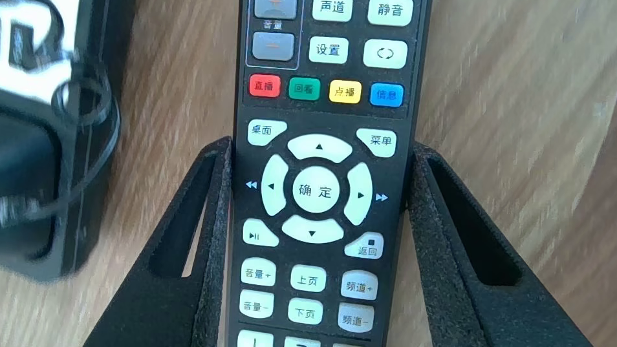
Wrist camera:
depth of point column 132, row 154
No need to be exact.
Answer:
The camera is 7 inches from point column 132, row 154.
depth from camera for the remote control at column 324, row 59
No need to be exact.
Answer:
Close to 4 inches.
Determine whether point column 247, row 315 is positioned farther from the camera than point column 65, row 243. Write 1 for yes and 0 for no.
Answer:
0
